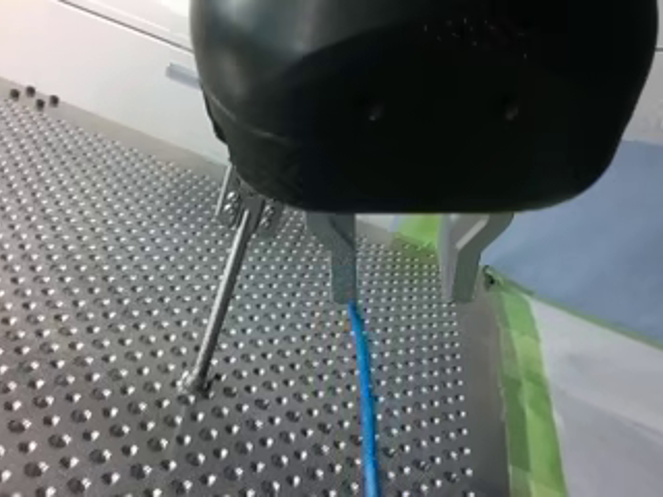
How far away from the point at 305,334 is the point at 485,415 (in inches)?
5.56

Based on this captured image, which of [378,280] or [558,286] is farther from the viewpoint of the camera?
[558,286]

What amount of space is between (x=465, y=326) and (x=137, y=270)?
28.7 centimetres

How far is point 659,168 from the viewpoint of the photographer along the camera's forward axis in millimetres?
1065

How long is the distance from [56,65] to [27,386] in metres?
1.032

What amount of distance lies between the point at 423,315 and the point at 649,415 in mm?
217

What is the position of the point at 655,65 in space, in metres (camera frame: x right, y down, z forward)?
(0.630, -0.356, 1.221)

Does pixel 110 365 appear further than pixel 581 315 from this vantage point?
No

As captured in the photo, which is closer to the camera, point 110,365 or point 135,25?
point 110,365

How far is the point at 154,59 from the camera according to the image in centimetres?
116.5

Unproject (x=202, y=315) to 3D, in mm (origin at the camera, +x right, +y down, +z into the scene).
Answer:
(-89, 46, 433)

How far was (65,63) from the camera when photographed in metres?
1.196

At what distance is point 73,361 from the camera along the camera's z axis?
351 millimetres

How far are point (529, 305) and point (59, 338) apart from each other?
48.6 centimetres

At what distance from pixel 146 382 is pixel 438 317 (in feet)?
0.943

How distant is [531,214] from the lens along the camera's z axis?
0.979m

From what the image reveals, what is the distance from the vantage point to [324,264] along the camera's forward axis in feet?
1.908

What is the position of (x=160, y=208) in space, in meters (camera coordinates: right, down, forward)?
(-0.152, -0.036, 0.569)

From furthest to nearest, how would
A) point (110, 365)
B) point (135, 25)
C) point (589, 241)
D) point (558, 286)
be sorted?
point (135, 25)
point (589, 241)
point (558, 286)
point (110, 365)

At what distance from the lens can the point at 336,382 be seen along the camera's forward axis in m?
0.416

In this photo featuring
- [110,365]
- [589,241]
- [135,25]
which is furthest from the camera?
[135,25]

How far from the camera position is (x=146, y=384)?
1.159 feet

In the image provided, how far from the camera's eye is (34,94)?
0.726 metres
